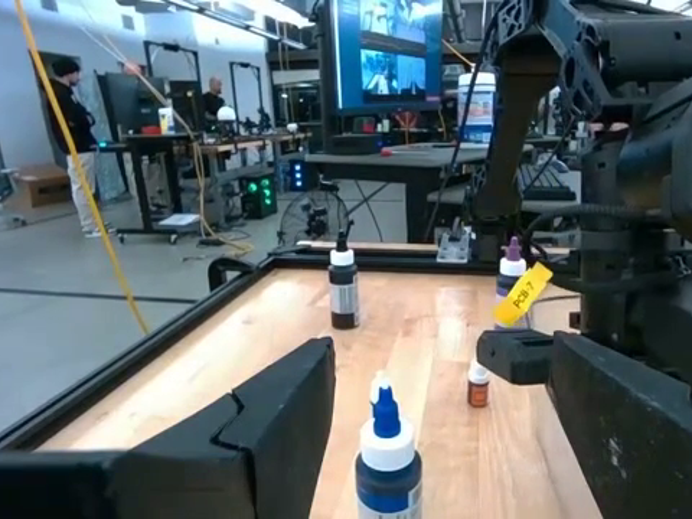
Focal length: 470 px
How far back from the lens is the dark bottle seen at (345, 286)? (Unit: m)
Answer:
0.548 m from the camera.
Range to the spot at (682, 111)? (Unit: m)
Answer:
I'd say 0.179 m.
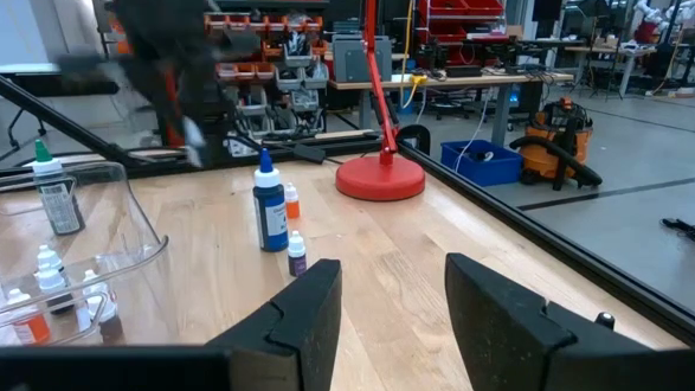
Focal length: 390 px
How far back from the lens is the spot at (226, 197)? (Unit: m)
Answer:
0.610 m from the camera.
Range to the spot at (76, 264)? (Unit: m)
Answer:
I'd say 0.442 m.
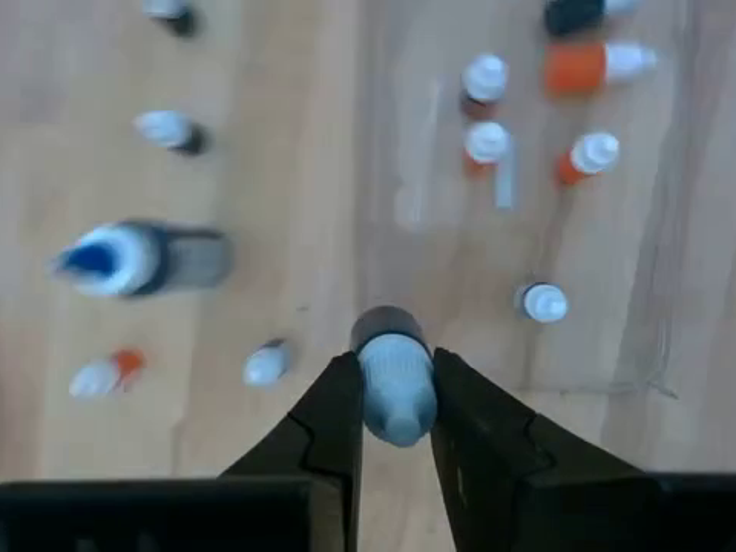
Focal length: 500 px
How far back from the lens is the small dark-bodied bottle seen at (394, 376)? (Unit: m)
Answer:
0.090 m from the camera.
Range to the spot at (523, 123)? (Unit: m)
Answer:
I'd say 0.257 m.
